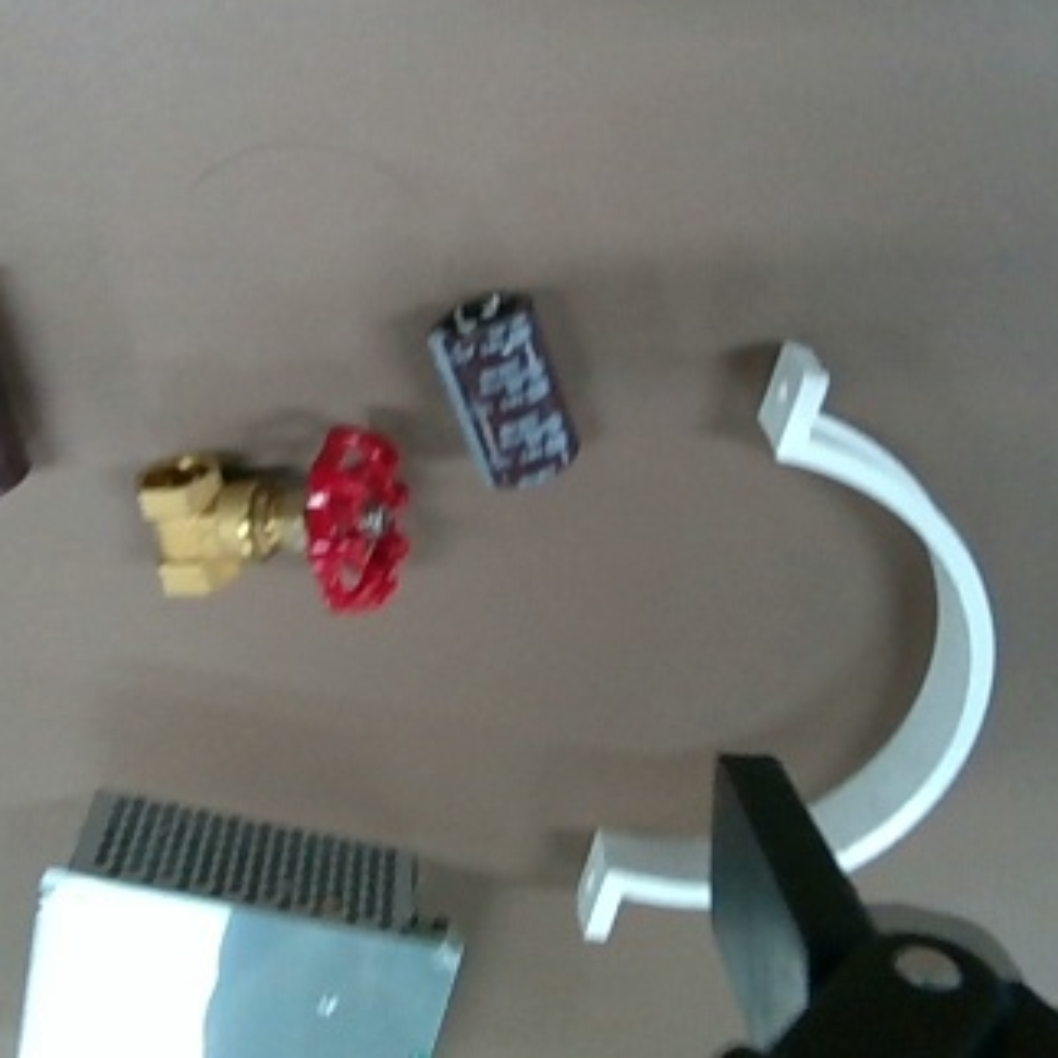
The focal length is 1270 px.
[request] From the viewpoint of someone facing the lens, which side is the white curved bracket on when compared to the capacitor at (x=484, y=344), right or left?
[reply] left
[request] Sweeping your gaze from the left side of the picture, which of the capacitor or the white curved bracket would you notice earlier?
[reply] the capacitor
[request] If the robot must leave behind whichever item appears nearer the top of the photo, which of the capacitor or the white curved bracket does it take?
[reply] the white curved bracket
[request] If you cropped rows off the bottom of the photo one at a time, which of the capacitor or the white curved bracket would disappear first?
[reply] the white curved bracket
